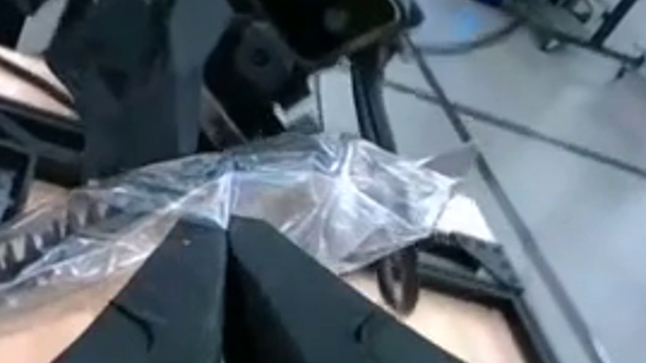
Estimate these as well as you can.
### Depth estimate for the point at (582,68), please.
Roughly 201.0 inches.

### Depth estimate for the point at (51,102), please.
Roughly 26.9 inches.

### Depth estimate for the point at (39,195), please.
Roughly 23.1 inches.

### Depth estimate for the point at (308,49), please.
Roughly 11.5 inches.

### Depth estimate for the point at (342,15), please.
Roughly 11.2 inches.

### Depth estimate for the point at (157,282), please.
Roughly 3.1 inches.

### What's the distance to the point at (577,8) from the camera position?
Roughly 214.7 inches.

